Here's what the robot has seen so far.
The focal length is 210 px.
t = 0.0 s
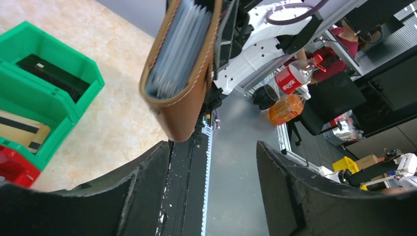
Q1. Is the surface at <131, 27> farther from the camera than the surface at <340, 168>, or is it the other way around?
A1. the surface at <340, 168>

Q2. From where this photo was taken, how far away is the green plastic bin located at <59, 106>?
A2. 398 mm

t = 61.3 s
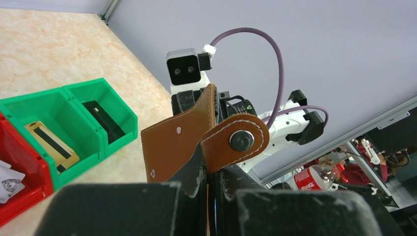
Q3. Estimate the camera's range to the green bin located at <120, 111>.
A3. 574 mm

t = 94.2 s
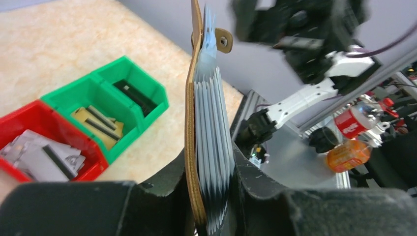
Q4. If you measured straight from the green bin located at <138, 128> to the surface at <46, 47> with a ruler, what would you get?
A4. 348 mm

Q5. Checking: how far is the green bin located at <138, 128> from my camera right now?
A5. 522 mm

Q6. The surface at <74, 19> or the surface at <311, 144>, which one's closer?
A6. the surface at <74, 19>

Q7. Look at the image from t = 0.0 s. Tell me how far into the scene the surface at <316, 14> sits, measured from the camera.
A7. 445 mm

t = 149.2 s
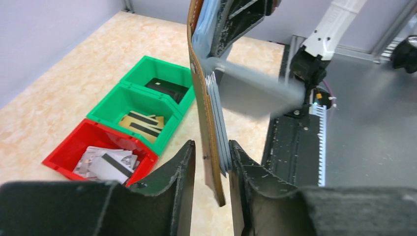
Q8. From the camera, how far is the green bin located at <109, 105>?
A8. 515 mm

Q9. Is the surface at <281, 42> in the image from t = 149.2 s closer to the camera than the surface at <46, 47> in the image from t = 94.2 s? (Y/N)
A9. N

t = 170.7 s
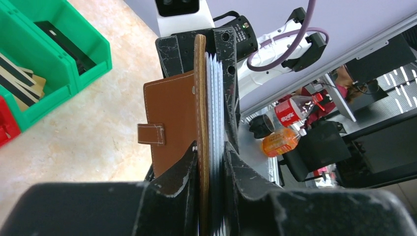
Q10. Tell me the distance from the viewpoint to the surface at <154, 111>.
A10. 191 mm

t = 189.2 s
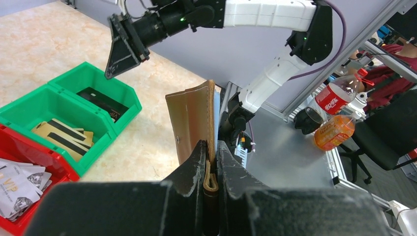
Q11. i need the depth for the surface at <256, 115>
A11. 873 mm

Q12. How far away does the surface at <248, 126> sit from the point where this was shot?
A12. 808 mm

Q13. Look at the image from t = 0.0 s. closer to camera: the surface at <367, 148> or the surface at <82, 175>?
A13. the surface at <82, 175>

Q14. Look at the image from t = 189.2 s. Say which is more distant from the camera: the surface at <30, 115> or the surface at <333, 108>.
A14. the surface at <333, 108>

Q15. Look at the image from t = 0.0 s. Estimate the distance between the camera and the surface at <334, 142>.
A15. 3879 mm

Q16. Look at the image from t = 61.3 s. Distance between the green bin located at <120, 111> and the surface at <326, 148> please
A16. 780 mm

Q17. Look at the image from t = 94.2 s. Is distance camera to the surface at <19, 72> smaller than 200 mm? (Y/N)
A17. N

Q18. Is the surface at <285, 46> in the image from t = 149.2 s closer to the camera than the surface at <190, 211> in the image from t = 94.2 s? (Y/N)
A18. N

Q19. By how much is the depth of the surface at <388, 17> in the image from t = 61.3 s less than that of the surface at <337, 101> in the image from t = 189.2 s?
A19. 142 mm

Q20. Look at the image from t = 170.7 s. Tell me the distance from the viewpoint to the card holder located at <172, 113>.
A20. 178 mm

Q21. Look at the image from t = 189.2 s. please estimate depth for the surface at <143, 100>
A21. 656 mm

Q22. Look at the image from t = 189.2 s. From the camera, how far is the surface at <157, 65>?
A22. 802 mm

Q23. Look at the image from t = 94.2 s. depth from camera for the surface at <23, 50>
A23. 528 mm

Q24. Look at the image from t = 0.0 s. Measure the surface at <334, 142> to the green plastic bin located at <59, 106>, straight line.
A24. 4338 mm

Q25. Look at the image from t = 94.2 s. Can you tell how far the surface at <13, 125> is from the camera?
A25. 382 mm

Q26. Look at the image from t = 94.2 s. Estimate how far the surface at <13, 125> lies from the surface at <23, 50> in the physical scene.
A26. 259 mm

